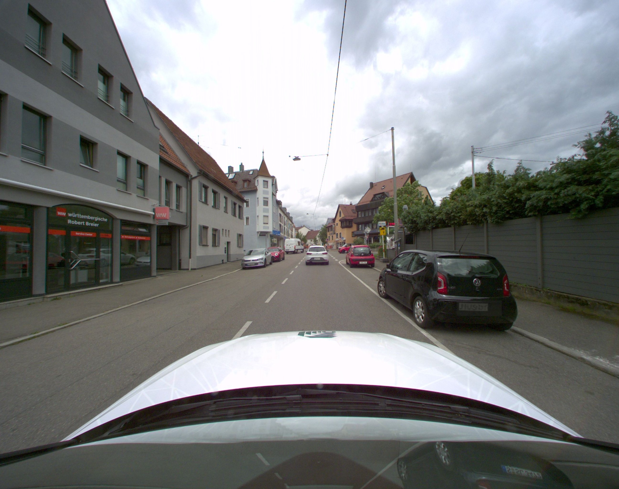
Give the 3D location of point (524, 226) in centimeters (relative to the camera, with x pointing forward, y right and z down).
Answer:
(627, 571, -43)

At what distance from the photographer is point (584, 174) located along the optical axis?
500cm

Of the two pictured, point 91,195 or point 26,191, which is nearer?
point 26,191

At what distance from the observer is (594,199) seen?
14.9 ft

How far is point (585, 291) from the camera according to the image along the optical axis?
490 cm

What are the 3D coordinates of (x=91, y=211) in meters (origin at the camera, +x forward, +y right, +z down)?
(9.32, -8.95, -1.25)

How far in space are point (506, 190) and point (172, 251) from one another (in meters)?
17.7

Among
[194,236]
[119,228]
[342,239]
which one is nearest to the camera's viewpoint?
[119,228]

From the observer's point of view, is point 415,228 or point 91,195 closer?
point 91,195

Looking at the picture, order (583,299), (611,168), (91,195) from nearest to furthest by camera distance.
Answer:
(611,168) < (583,299) < (91,195)

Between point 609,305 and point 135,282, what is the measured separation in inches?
599

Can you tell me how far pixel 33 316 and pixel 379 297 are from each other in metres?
8.72

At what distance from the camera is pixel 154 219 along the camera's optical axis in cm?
1196

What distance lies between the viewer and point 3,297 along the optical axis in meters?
6.25

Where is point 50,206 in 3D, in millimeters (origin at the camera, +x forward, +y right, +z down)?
(7285, -8267, -1136)

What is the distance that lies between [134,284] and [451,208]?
13765 mm

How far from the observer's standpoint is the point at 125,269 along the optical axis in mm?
10321

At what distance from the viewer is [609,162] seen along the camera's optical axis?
443cm

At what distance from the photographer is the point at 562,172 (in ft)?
17.4

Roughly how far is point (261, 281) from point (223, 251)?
41.3 feet

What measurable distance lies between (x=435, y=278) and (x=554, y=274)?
150 inches

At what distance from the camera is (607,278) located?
453cm

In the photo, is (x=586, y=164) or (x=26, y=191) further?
(x=26, y=191)
